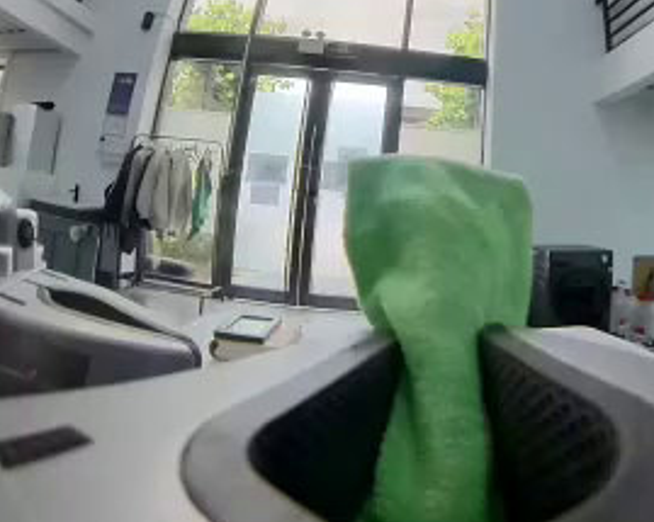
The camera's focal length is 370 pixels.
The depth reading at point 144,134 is 3.7 m.
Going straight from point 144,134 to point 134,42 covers 1.0 m.
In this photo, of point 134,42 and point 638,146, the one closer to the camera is point 638,146.
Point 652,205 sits 3.0 m from the camera.
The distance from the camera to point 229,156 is 3.8 m.
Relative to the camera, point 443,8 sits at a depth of 3.3 m.
